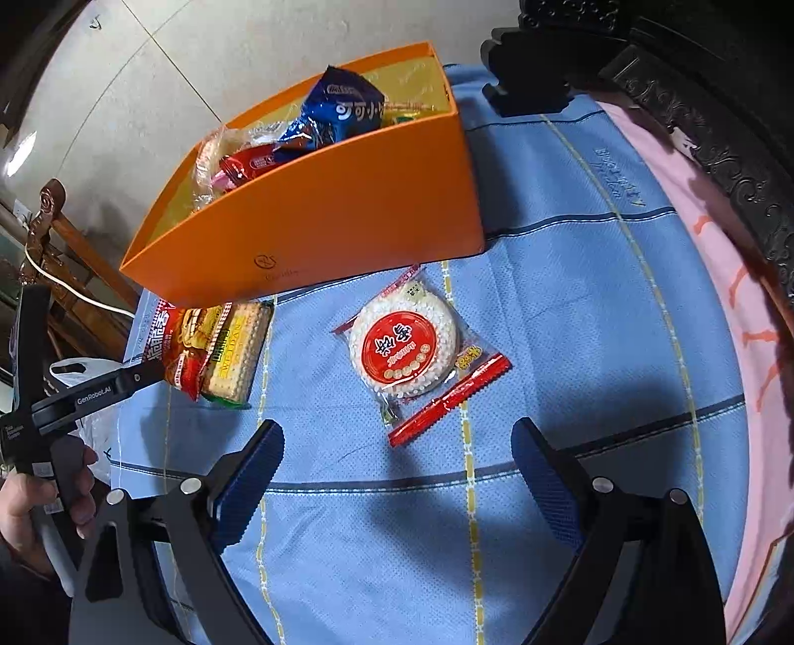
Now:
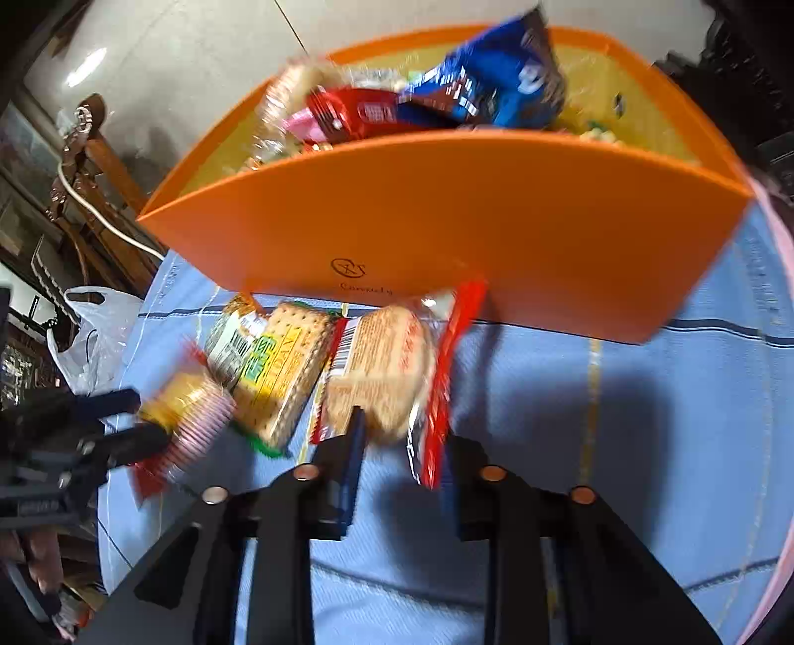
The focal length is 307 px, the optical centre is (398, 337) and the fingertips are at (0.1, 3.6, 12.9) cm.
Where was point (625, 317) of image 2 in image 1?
[455, 239]
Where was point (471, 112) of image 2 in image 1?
[320, 141]
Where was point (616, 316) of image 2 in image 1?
[448, 240]
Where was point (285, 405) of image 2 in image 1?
[240, 369]
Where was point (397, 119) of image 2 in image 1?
[275, 161]
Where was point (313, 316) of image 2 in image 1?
[251, 306]
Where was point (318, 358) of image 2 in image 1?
[259, 332]
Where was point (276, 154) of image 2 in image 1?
[208, 203]
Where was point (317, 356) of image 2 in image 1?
[257, 331]
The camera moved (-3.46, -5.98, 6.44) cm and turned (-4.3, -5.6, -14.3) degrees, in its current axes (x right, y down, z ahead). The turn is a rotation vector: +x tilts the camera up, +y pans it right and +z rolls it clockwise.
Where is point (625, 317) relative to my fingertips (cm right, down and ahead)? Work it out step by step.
Same point in image 1: (455, 239)
Lens distortion: too large to triangulate
Depth ≈ 11.3 cm
Right of the camera ≈ 10.5 cm
Down from the camera ≈ -0.9 cm
Offset = (right, down, depth) - fingertips = (10.5, -0.9, 11.3) - (0.1, 3.6, 12.9) = (10.4, -4.5, -1.6) cm
Between the fingers? no
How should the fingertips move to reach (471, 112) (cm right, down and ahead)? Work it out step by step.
Same point in image 1: (320, 141)
Lens distortion: too large to triangulate
Depth ≈ 11.5 cm
Right of the camera ≈ 3.5 cm
Down from the camera ≈ -10.8 cm
Offset = (right, down, depth) - fingertips = (3.5, -10.8, 11.5) - (0.1, 3.6, 12.9) = (3.4, -14.4, -1.4) cm
Between the fingers? no
